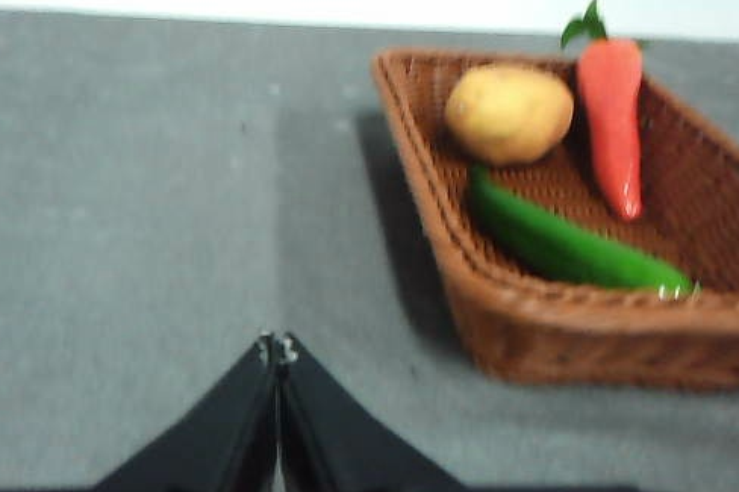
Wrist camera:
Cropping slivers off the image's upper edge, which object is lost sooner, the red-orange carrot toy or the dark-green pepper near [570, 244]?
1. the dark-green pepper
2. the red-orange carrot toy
2
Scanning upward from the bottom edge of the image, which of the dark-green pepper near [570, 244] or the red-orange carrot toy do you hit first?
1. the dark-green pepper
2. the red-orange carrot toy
1
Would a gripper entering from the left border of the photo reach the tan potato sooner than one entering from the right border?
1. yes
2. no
2
